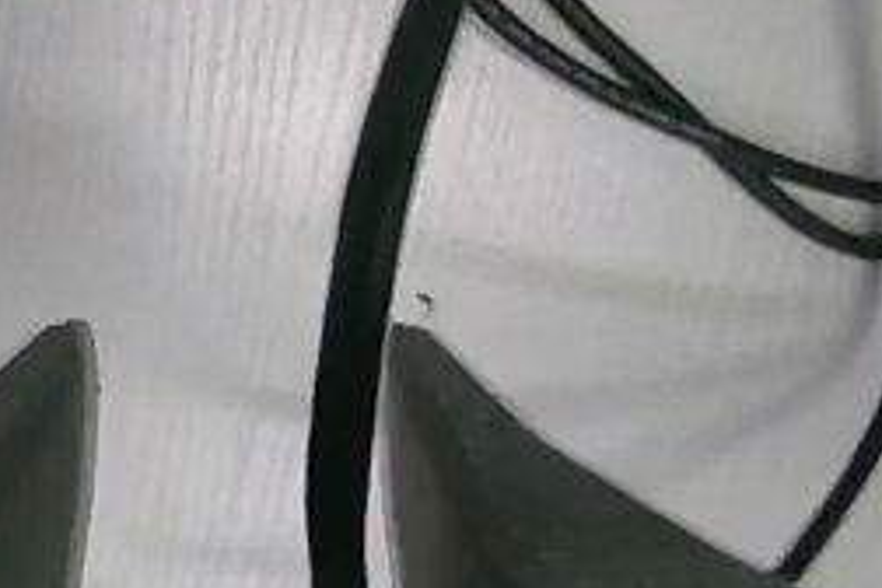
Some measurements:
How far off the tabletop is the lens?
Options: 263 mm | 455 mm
263 mm
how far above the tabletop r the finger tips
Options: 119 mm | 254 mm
119 mm
